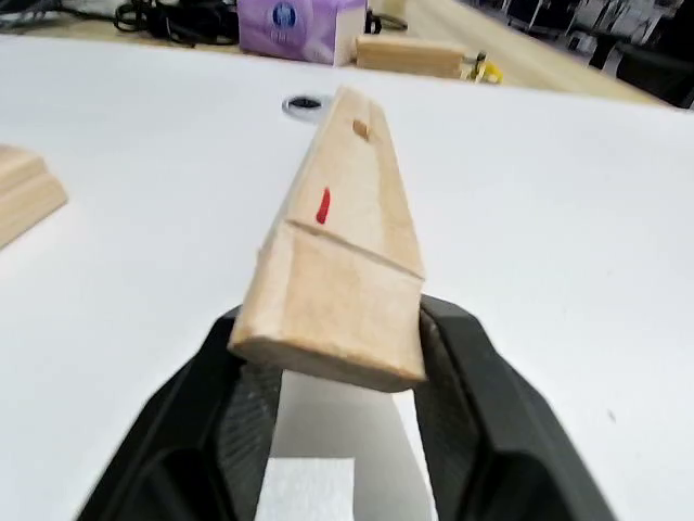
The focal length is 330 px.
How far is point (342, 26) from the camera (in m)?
0.35
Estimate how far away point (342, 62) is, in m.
0.38
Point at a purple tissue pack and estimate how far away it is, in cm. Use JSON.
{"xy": [317, 32], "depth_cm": 35.0}
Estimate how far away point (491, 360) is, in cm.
6.3
